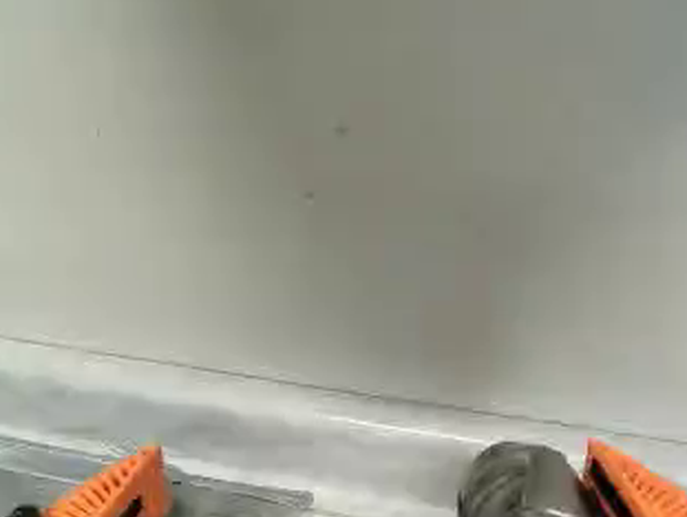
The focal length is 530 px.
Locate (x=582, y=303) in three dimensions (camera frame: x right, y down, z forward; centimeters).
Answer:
(13.3, 2.5, 28.8)

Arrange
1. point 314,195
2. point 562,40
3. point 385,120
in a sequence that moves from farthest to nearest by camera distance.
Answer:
point 314,195 > point 385,120 > point 562,40

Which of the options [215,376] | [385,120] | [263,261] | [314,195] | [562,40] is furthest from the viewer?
[215,376]

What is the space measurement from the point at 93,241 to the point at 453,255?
230 millimetres

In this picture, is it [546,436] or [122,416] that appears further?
[122,416]

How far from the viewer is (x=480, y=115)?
0.241 meters

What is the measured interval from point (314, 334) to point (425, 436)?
0.353 feet

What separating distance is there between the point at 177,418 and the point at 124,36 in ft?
0.914

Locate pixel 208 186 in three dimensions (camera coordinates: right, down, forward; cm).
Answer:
(-7.4, -3.8, 30.3)

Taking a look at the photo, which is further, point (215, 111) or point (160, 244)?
point (160, 244)

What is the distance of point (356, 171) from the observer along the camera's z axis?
274 mm

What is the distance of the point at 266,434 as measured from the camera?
402mm

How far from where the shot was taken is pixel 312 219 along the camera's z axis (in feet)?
0.982

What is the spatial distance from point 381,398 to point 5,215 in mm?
279

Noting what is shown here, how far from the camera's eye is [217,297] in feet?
1.174

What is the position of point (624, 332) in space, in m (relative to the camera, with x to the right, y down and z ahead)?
(0.161, 0.042, 0.293)

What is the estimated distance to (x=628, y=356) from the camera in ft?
0.995

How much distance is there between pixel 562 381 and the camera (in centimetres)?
32.8

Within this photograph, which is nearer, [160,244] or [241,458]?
[160,244]

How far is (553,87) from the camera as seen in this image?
227mm

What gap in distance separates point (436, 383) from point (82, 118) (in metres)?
0.263

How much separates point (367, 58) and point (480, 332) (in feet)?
0.556

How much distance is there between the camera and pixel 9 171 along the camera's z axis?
333 mm
